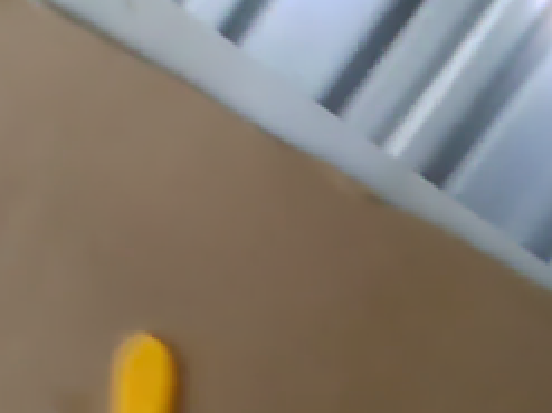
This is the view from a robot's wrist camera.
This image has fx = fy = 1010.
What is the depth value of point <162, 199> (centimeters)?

31.2

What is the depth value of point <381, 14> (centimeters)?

31.8

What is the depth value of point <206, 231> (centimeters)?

31.1

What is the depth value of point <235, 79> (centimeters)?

31.8

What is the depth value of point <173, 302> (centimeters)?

31.1

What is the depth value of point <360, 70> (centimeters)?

31.7

